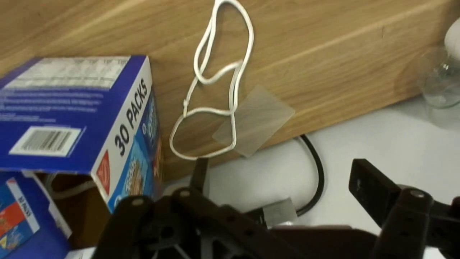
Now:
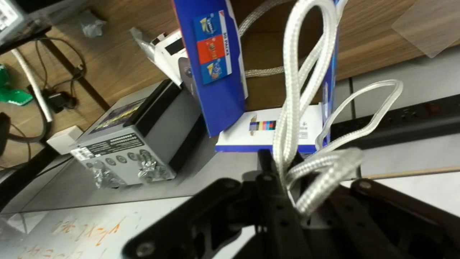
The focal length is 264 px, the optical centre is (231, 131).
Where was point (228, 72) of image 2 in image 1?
[34, 230]
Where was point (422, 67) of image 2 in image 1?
[243, 164]
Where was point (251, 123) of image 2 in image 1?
out of view
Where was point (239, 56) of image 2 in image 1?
[49, 206]
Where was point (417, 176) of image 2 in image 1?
out of view
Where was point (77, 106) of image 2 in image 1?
out of view
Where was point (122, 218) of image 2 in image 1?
out of view
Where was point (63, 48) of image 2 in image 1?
out of view
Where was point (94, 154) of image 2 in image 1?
out of view
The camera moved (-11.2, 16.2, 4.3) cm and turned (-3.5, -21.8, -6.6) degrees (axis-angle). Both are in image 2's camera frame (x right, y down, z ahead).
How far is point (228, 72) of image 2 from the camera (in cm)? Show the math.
In image 1: (34, 230)
Lens distortion: small
Corrected for the turn = (34, 230) rotated by (3.5, 21.8, 6.6) degrees = (156, 183)
Shift in y = 183 - 72 = 111 px
Pixels from centre = 183 - 131 = 52 px
Depth = (focal length × move down - pixels from centre × move ahead) / shift = (264 × 16.2 - 52 × 4.3) / 111 = (4276.8 - 223.6) / 111 = 4053.2 / 111 = 36.5 cm
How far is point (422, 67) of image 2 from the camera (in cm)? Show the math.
In image 1: (243, 164)
Lens distortion: small
Corrected for the turn = (243, 164) rotated by (3.5, 21.8, 6.6) degrees = (347, 157)
Shift in y = 157 - 67 = 90 px
Pixels from centre = 157 - 131 = 26 px
Depth = (focal length × move down - pixels from centre × move ahead) / shift = (264 × 16.2 - 26 × 4.3) / 90 = (4276.8 - 111.8) / 90 = 4165 / 90 = 46.3 cm
